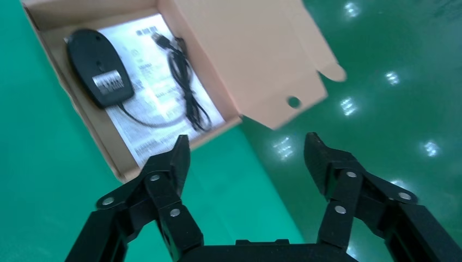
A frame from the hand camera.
Q1. After spinning the image a half circle, would the mouse lie right or left of centre?
A1. right

Q2. With x growing to the right, is centre_x minus the mouse's x greater than zero?
A2. yes

